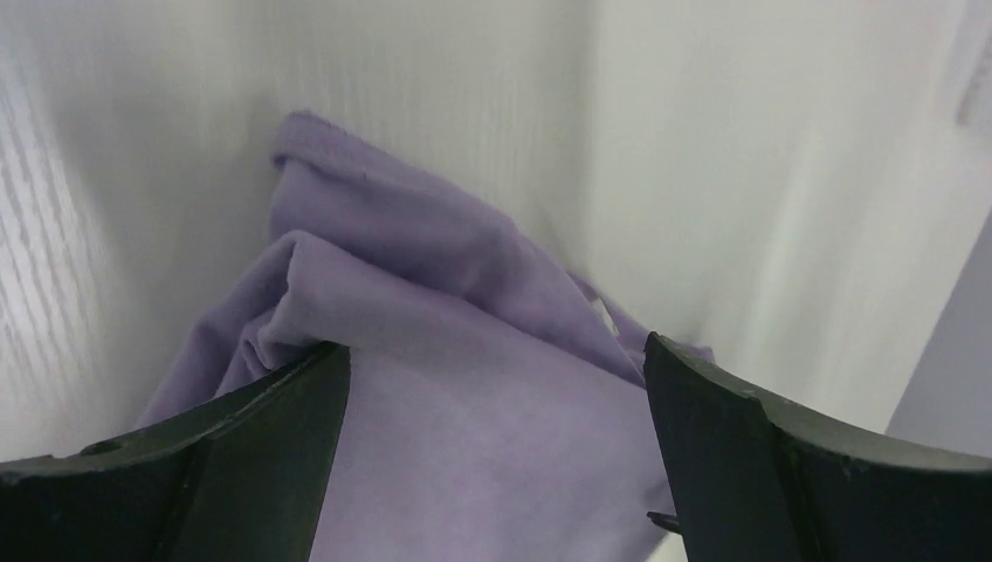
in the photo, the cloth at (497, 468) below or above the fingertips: below
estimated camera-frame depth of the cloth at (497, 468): 20.5 centimetres
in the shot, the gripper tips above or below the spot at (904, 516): above
